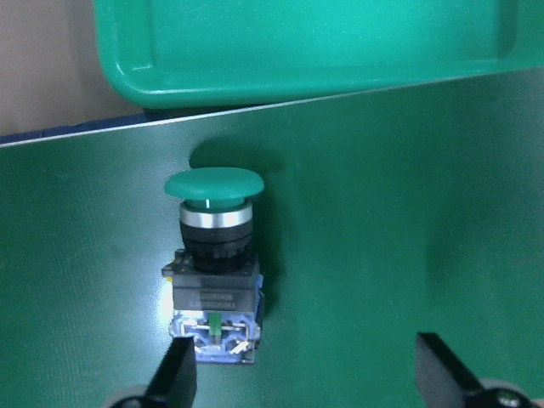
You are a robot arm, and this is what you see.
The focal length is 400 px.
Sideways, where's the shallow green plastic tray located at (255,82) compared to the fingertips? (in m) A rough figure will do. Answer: 0.02 m to the left
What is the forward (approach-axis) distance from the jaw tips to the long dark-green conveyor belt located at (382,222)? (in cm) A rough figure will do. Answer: 2 cm
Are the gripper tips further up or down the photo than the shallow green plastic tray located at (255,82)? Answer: down
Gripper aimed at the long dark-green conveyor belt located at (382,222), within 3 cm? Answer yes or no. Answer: no
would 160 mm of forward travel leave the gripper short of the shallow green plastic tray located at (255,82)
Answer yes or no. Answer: no
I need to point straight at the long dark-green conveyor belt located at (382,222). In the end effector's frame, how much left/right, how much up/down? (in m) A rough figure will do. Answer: 0.04 m to the right, 0.05 m up
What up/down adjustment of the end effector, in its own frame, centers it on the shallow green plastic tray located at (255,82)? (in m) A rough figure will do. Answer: 0.12 m up
